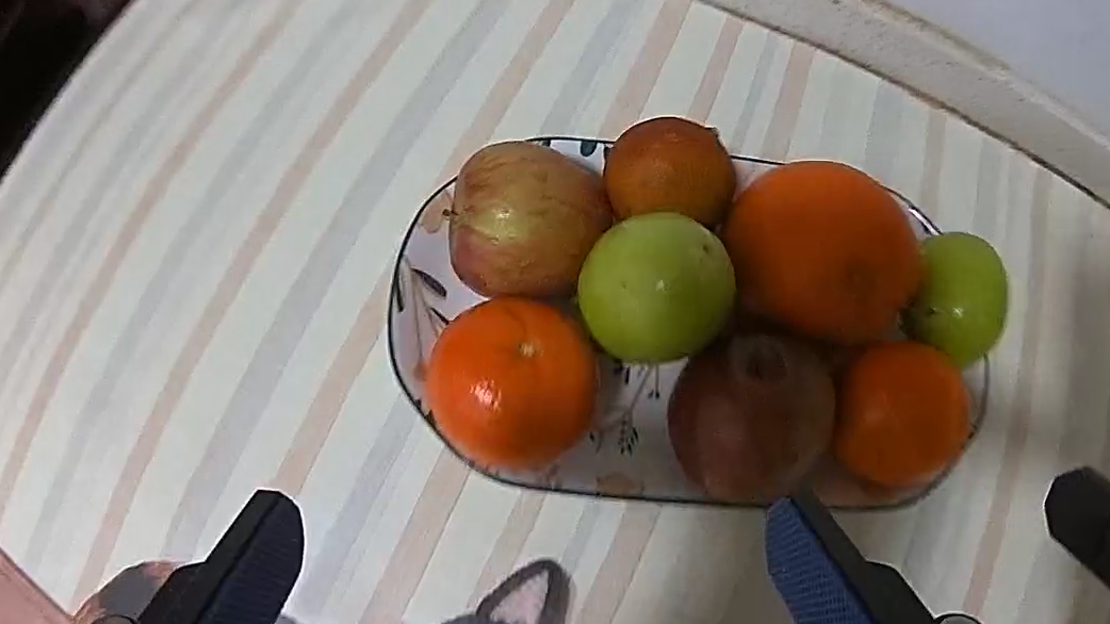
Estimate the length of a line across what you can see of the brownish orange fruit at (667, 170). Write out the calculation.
Real span ≈ 5.4 cm
Edges: (604, 164), (736, 177)
Span in the image = sqrt((736 - 604)^2 + (177 - 164)^2) = 133 px
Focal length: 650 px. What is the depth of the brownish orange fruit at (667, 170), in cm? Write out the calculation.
Distance = focal length * real span / span in the image = 650 * 5.4 / 133 = 26.4 cm
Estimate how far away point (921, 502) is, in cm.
26.4
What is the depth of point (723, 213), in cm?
25.7
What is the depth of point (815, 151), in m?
0.327
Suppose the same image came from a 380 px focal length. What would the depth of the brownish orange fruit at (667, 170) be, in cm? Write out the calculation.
Distance = focal length * real span / span in the image = 380 * 5.4 / 133 = 15.4 cm
